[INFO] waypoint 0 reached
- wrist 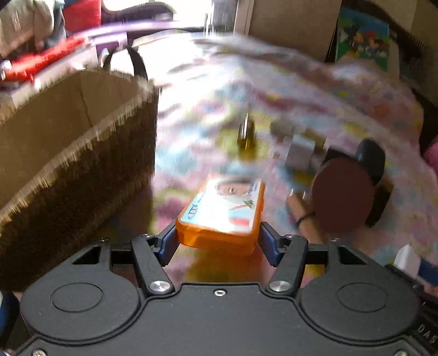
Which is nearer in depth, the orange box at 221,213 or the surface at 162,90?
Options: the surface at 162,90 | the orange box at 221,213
the orange box at 221,213
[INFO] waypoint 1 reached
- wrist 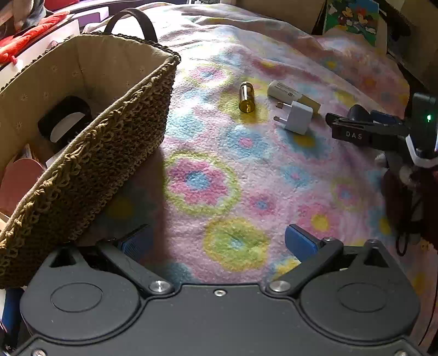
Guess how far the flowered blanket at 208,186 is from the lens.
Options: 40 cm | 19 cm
19 cm
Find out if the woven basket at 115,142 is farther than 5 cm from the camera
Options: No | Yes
Yes
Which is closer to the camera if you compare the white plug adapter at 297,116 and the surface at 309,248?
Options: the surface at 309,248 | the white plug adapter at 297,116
the surface at 309,248
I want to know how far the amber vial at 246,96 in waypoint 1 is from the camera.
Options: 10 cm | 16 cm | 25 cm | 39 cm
25 cm
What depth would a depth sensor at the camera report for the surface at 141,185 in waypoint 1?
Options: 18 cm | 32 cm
18 cm
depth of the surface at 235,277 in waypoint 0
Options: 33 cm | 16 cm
16 cm
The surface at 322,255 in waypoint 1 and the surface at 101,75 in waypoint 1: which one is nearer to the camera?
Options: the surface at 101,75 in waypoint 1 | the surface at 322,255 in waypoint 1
the surface at 322,255 in waypoint 1
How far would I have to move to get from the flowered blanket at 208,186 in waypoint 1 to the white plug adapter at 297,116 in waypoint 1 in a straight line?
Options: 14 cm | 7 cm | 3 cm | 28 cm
14 cm
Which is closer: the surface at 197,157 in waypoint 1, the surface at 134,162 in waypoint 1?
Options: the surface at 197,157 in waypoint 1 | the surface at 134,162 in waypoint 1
the surface at 134,162 in waypoint 1
